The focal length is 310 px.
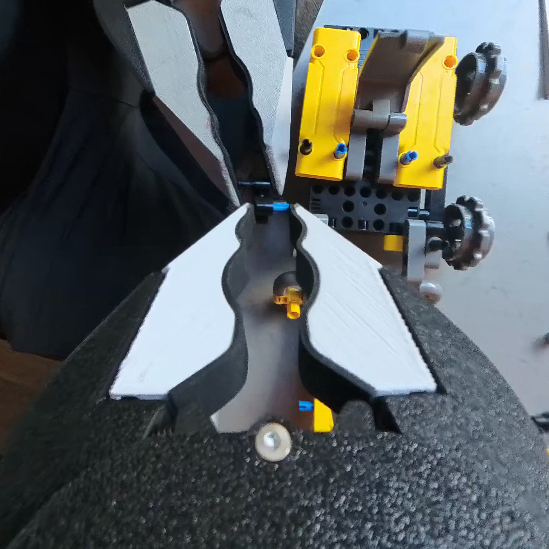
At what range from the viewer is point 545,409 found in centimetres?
20.8

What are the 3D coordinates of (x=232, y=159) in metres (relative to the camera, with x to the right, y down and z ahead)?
(-0.043, -0.121, 0.310)

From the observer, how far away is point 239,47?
0.443ft

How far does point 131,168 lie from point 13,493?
0.27 m

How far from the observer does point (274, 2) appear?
132 mm

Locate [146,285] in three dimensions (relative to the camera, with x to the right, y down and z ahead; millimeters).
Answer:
(-36, 2, 91)

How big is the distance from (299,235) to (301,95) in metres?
0.10

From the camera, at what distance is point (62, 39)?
234 mm

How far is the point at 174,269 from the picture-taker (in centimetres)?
9.6

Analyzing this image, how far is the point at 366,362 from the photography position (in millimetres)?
72

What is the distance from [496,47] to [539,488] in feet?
0.60

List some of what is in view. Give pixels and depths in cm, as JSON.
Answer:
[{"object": "model", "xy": [331, 109], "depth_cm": 14.4}, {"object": "tiny yellow pin", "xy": [288, 302], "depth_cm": 16.7}]

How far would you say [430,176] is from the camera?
14.5 centimetres

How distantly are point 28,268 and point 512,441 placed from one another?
0.31 metres

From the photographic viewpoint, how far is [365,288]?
3.53 inches
